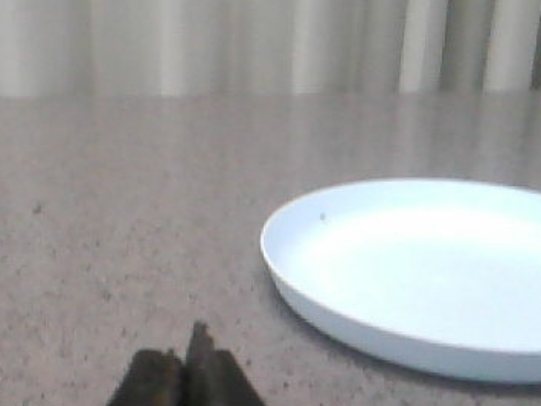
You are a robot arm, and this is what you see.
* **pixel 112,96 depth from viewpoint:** 75.3 cm
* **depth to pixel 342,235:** 42.1 cm
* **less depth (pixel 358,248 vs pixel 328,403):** pixel 328,403
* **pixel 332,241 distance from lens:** 41.4 cm
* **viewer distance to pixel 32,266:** 37.0 cm
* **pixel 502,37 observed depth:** 78.2 cm
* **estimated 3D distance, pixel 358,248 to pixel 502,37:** 45.4 cm
